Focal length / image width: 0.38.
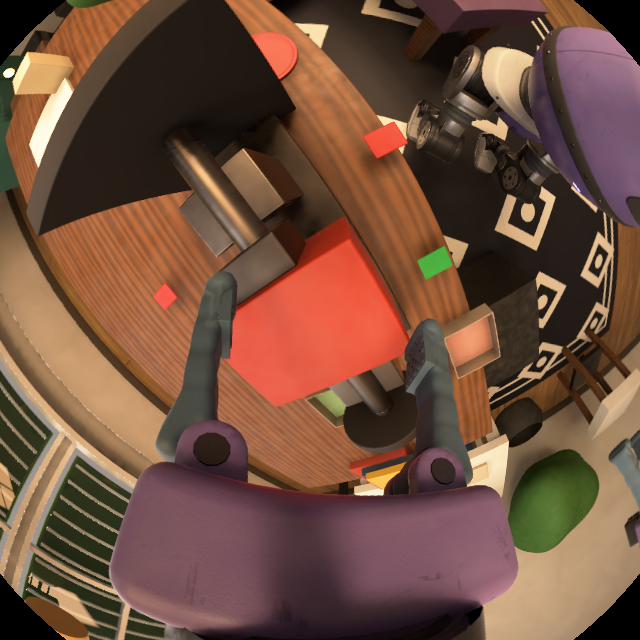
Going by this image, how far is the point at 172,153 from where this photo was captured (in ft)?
0.456

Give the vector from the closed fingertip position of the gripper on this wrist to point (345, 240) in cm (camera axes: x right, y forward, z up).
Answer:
(1.1, 0.6, 4.5)

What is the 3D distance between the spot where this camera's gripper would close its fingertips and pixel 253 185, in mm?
122

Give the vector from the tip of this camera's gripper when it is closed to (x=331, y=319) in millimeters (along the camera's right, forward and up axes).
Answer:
(4, 35, -2)

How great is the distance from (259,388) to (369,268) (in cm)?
14.3

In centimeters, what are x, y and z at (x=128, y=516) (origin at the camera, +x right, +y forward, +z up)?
(-3.3, 2.3, -3.4)

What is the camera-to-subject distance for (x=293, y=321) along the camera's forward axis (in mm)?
173

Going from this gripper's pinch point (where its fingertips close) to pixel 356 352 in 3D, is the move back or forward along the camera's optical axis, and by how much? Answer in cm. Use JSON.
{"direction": "forward", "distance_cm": 4.9}

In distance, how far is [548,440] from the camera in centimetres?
152.8

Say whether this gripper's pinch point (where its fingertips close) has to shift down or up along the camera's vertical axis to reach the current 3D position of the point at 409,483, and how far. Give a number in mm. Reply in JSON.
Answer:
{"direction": "down", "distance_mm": 50}

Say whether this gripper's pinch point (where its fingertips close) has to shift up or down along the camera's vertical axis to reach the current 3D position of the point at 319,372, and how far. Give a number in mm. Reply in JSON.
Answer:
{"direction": "down", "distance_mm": 45}

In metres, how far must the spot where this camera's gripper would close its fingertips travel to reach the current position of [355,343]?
0.053

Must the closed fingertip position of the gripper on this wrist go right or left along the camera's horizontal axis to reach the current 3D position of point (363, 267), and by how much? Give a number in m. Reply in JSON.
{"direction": "right", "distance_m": 0.023}

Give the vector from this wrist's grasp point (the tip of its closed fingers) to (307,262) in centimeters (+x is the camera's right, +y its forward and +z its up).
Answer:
(-1.2, 1.7, 3.4)

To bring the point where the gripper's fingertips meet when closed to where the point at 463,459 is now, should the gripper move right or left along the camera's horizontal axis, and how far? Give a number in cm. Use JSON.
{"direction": "right", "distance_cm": 4.3}

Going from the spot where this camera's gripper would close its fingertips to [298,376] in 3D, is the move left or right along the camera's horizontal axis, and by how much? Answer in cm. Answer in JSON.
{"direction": "left", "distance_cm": 2.2}

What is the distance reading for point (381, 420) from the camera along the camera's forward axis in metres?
0.277

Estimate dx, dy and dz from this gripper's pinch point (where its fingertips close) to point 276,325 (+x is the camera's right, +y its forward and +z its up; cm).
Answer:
(-3.6, 4.0, -0.6)

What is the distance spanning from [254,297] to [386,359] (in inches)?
4.35

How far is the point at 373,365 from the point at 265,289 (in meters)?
0.102
